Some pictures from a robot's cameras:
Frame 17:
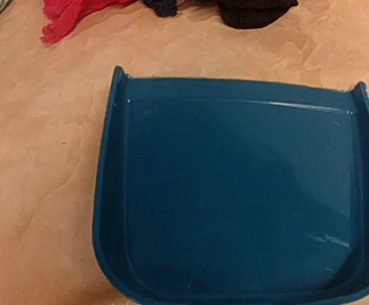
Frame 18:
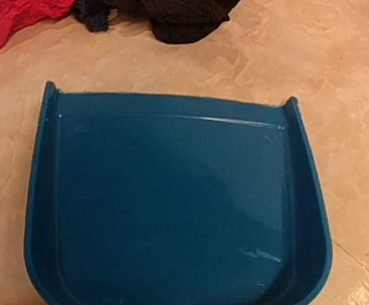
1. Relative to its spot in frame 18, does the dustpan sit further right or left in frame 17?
right
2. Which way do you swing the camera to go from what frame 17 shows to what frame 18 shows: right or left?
right
